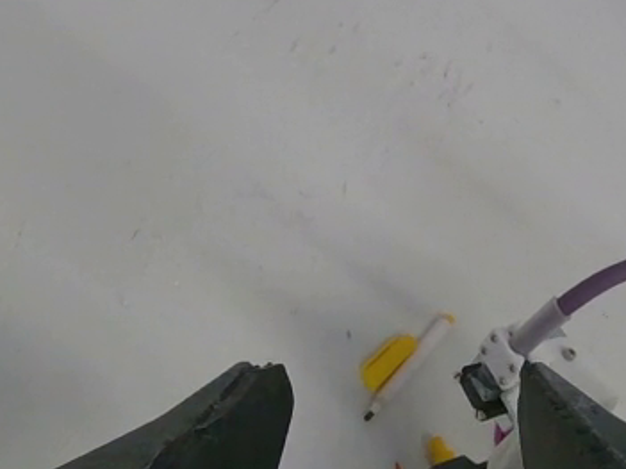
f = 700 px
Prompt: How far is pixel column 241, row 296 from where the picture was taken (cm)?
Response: 39.8 centimeters

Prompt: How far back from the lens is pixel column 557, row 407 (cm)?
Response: 10.9 centimeters

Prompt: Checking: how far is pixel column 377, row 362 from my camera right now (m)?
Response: 0.411 meters

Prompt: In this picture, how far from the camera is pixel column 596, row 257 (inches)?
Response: 19.8 inches

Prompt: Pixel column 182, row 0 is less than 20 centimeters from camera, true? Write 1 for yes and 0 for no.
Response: 0

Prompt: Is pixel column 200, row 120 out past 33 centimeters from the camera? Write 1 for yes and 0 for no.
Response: 1

